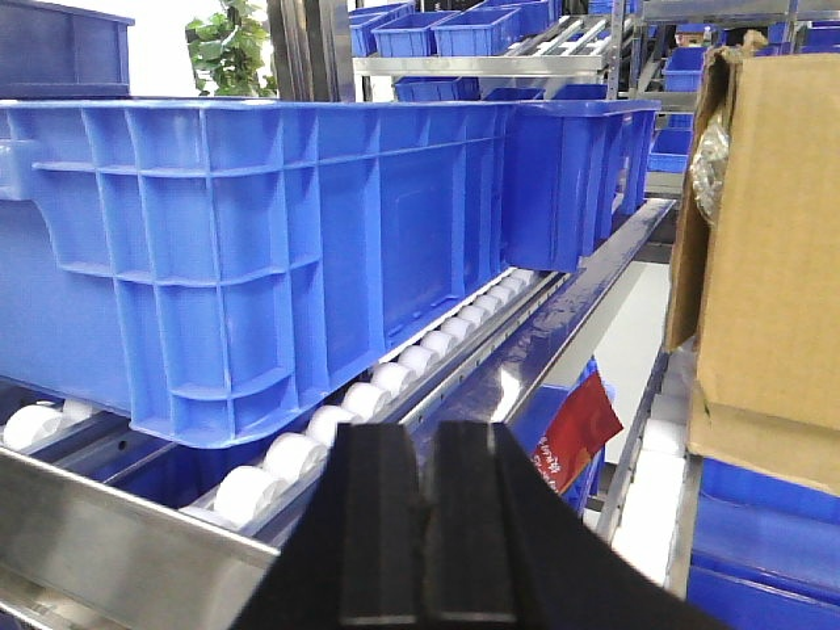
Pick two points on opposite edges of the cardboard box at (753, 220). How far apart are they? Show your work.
Actual size ≈ 19.3 cm
Endpoints: (753, 59), (753, 469)
Size in the image = 469 - 59 = 410 px
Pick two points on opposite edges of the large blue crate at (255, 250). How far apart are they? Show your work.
Actual size ≈ 16.1 cm
Endpoints: (255, 100), (255, 439)
Size in the image = 439 - 100 = 339 px
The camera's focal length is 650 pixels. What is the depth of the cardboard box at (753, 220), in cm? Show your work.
Depth = focal length * actual size / size in the image = 650 * 19.3 / 410 = 30.6 cm
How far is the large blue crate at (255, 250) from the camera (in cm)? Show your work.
Depth = focal length * actual size / size in the image = 650 * 16.1 / 339 = 30.9 cm
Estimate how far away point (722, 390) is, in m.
0.311
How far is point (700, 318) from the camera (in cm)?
32.0
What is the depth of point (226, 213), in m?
0.290
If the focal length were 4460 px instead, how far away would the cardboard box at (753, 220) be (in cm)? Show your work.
Depth = focal length * actual size / size in the image = 4460 * 19.3 / 410 = 209.9 cm
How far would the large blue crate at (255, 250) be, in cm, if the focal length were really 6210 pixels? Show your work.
Depth = focal length * actual size / size in the image = 6210 * 16.1 / 339 = 294.9 cm
